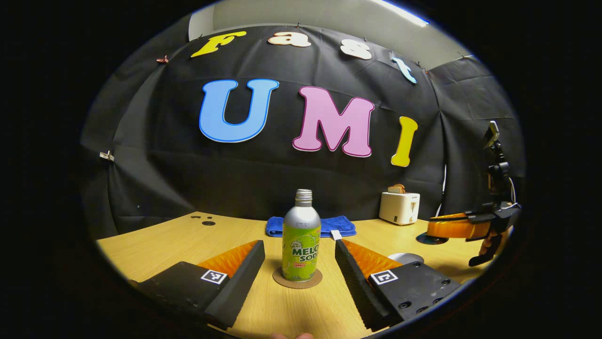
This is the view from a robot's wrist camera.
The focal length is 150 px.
point (298, 226) z distance from camera - 186 millimeters
point (401, 86) camera distance - 531 millimeters
true distance point (298, 239) to point (298, 226) - 22 millimeters
more remote of point (393, 104) and point (346, 225) - Point (393, 104)
point (297, 95) distance from viewpoint - 464 millimeters
range to point (308, 209) - 201 millimeters
